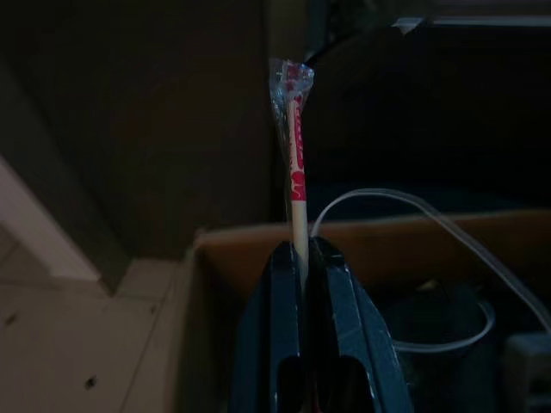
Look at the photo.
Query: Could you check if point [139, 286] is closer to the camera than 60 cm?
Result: no
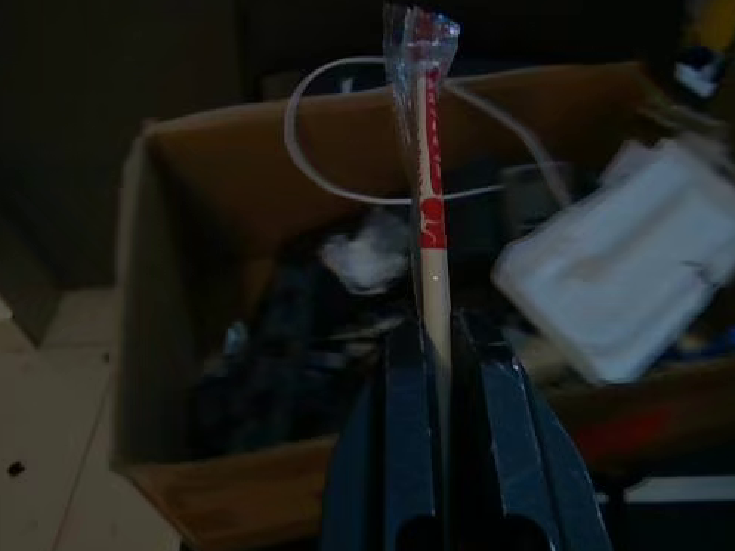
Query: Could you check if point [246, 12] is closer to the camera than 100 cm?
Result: yes
